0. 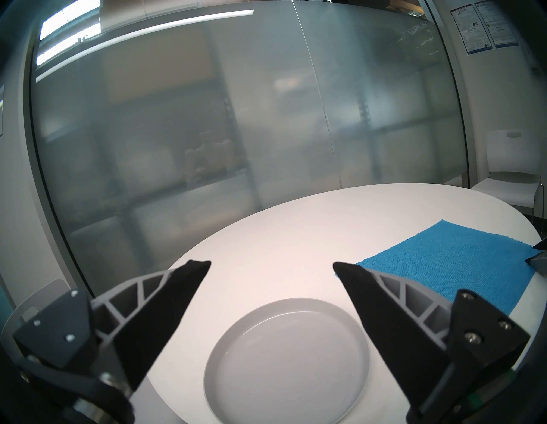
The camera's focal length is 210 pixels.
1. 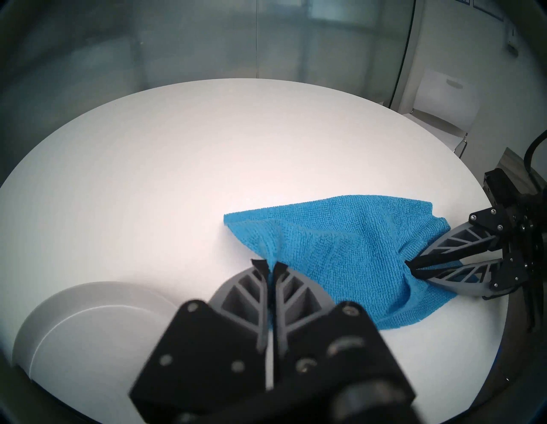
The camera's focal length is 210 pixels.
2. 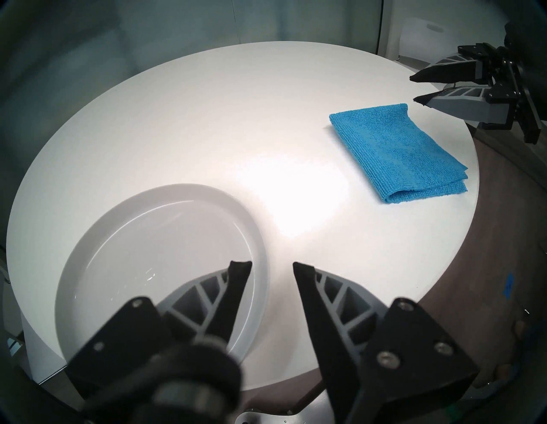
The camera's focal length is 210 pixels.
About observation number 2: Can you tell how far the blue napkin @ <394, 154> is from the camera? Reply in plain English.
It's 22 centimetres away.

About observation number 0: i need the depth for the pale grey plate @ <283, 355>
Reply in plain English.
23 centimetres.

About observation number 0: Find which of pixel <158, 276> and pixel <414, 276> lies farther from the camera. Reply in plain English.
Looks like pixel <414, 276>.

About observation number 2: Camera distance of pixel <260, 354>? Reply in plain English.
About 12 centimetres.

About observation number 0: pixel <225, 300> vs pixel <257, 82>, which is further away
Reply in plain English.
pixel <257, 82>

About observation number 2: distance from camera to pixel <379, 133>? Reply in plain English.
The camera is 25 centimetres from pixel <379, 133>.

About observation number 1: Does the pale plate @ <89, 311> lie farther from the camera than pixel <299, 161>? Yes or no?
no

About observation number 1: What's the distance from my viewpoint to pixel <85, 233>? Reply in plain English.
Pixel <85, 233> sits about 19 centimetres away.

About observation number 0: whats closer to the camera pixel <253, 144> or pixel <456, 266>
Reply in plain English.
It's pixel <456, 266>.

